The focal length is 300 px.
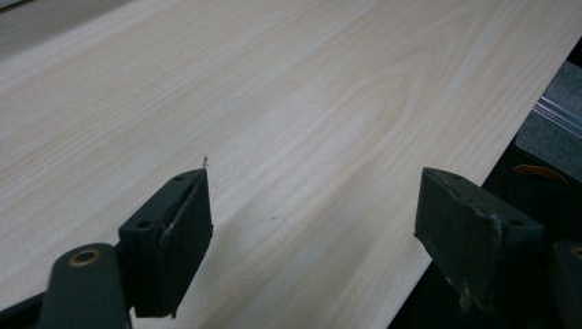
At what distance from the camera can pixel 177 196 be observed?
76 millimetres

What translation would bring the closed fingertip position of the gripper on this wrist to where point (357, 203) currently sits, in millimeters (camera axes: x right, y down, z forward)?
(19, 9, 15)

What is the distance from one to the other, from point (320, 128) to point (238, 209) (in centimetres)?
5.5

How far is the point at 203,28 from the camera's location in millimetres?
167

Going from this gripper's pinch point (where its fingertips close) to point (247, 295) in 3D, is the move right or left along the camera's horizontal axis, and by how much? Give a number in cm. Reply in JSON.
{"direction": "left", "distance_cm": 2.5}

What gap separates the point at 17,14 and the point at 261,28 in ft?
0.42

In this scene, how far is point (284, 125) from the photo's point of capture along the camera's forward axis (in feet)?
0.47

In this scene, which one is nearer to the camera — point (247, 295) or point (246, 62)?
point (247, 295)

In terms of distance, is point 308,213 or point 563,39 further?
point 563,39

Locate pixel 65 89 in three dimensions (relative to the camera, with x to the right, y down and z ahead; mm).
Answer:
(-108, -36, 141)

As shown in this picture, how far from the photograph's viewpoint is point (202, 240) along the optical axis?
89mm

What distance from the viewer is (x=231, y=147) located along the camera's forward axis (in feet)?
0.44

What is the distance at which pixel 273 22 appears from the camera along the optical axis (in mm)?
174

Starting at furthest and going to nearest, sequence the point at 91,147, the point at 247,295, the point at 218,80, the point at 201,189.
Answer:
the point at 218,80 > the point at 91,147 > the point at 247,295 > the point at 201,189

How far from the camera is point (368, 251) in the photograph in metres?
0.12

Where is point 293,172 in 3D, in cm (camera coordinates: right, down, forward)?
(0.1, 0.3, 13.3)

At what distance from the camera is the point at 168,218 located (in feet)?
0.23

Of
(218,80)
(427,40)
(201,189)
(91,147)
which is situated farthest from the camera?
(427,40)

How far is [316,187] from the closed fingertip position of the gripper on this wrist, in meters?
0.02

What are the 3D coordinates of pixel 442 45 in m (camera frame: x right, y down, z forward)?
(0.091, -0.072, 0.178)

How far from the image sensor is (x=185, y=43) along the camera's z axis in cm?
16.1

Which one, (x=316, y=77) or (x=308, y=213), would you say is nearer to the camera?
(x=308, y=213)

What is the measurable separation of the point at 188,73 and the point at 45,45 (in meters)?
0.07

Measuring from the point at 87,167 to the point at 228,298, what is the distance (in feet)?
0.27

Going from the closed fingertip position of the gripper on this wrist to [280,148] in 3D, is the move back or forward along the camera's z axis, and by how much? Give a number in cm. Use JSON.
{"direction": "forward", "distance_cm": 2.4}

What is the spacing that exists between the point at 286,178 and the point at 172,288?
7.1cm
